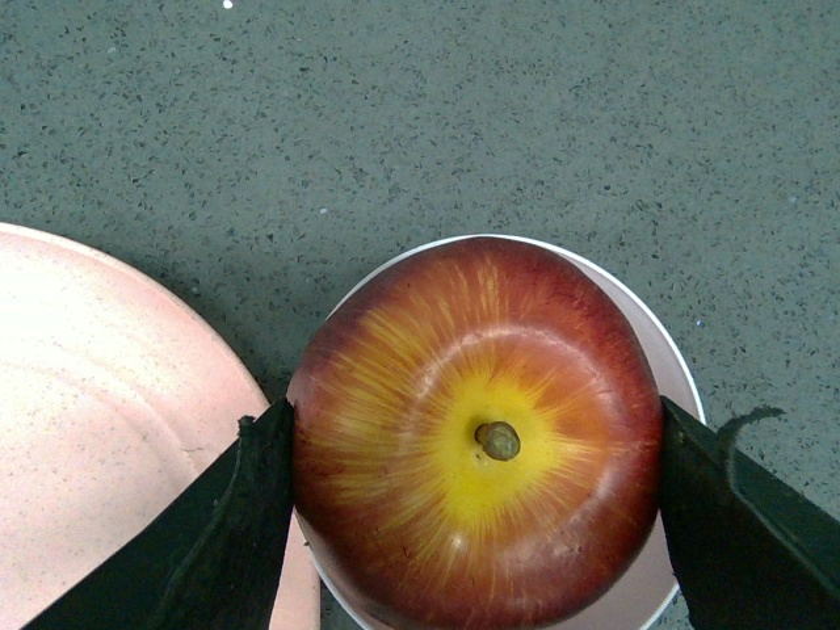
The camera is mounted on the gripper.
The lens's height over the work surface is 181 millimetres.
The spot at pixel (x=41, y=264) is 25 millimetres above the work surface.
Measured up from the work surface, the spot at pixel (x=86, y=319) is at 15 millimetres.
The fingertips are 81 millimetres off the work surface.
